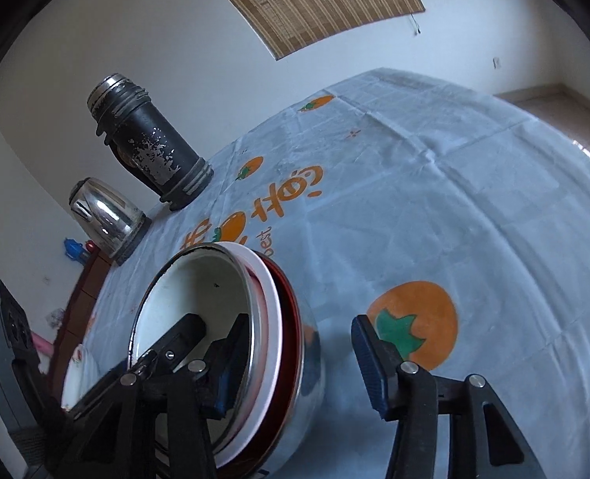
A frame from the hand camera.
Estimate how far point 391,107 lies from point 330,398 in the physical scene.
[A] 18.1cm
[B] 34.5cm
B
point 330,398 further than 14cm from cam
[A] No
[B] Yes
A
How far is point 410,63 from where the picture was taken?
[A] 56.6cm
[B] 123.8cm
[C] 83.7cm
B
